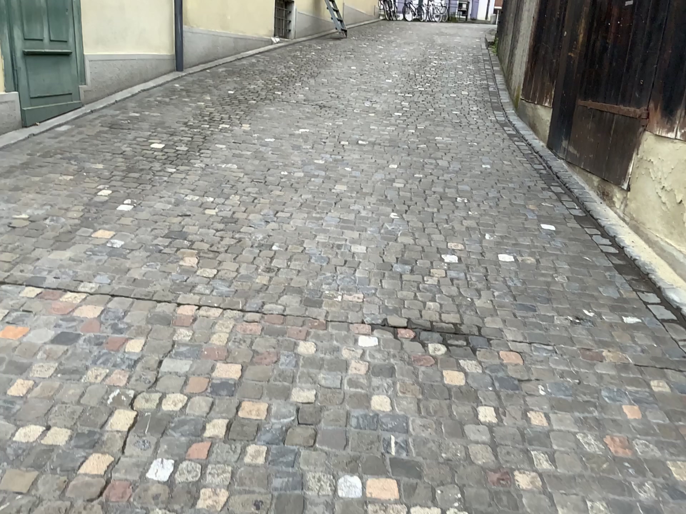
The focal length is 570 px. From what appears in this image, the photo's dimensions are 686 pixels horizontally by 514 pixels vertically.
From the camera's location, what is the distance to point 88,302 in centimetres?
262

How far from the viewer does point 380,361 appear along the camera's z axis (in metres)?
2.39

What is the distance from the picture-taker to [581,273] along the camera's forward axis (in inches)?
131

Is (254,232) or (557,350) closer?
(557,350)

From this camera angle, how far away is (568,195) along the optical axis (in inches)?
181

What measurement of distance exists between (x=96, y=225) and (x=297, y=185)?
1.51 m

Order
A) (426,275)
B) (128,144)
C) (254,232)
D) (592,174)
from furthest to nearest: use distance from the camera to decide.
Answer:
(128,144)
(592,174)
(254,232)
(426,275)

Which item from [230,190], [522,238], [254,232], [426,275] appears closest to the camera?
[426,275]

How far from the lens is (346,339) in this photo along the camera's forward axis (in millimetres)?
2502

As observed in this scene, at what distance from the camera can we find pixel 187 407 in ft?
6.72

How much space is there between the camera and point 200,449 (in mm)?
1873

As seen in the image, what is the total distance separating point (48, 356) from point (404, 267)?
1.83m

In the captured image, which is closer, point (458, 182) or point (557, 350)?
point (557, 350)

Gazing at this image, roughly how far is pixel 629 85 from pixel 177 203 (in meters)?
3.27

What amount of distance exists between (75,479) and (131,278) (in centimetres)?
128

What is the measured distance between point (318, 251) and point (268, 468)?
1.65 metres

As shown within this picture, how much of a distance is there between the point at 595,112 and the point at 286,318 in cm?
332

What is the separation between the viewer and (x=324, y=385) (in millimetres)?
2217

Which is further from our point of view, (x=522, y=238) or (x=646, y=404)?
(x=522, y=238)

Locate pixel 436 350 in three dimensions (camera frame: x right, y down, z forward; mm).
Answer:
(436, 409, 2500)

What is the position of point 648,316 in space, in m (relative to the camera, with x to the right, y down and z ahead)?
(1.59, 0.30, 2.92)

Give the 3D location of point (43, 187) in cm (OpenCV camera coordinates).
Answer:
(-204, -48, 394)

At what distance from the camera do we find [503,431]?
6.78ft
